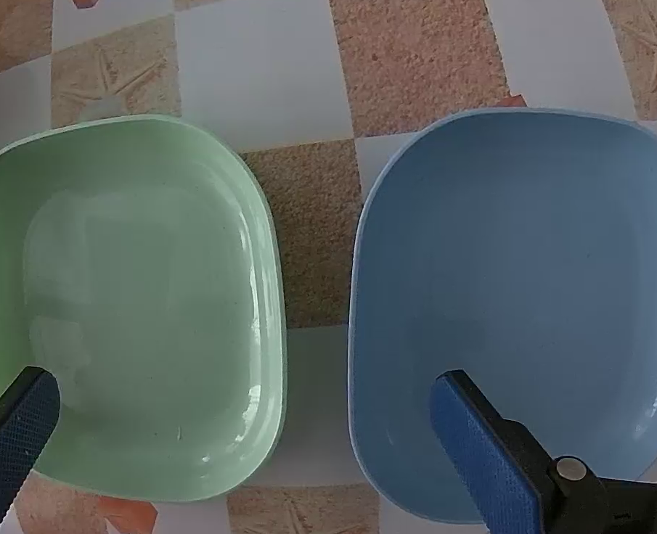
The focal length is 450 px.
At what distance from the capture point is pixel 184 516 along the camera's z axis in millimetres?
196

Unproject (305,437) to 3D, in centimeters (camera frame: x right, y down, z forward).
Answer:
(-0.7, 7.2, 18.2)

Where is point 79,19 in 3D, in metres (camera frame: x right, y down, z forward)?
(-0.125, -0.131, 0.183)

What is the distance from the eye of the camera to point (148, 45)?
7.06 inches

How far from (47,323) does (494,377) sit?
0.19m

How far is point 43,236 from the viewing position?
0.17 m

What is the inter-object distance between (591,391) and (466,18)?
0.16m

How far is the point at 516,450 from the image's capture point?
7.8cm

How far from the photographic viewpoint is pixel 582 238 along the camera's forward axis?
15.6cm

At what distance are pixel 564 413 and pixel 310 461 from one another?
0.11 metres

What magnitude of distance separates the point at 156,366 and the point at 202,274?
1.81 inches

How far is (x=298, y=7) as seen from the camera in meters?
0.17

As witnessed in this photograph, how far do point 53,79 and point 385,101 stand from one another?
16.8 centimetres

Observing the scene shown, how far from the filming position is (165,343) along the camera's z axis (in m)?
0.18

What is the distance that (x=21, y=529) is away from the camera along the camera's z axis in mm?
214

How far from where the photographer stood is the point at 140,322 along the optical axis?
17.7 cm

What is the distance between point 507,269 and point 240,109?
123 mm

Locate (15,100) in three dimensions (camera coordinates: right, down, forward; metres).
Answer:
(-0.167, -0.091, 0.191)
